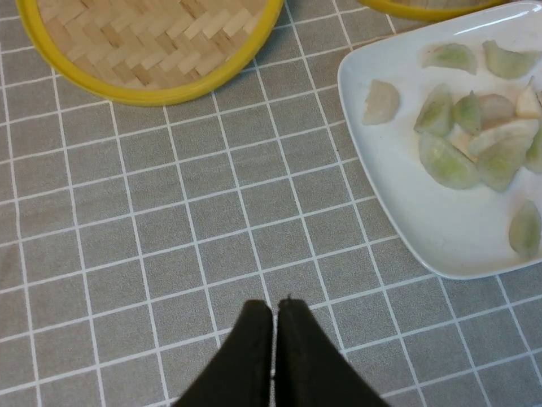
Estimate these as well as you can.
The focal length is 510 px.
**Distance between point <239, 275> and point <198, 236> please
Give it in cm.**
5 cm

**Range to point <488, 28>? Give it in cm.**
50 cm

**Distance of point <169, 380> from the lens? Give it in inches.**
16 in

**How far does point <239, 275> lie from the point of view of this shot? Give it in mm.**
429 mm

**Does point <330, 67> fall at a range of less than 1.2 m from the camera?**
yes

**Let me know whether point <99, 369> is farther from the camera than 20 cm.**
yes

